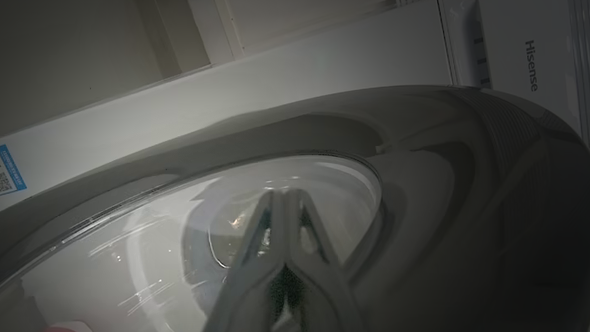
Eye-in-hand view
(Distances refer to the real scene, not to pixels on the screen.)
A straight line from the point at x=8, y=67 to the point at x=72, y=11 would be 26 centimeters long.
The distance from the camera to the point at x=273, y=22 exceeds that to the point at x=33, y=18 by 39 centimeters.
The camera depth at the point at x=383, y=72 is 42 centimeters.
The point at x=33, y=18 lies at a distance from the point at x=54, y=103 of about 18 centimeters.
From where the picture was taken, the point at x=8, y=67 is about 70 centimeters away.
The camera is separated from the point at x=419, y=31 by 40 centimeters.
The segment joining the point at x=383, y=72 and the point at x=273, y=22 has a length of 83 centimeters.
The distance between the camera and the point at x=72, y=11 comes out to 89 centimeters.
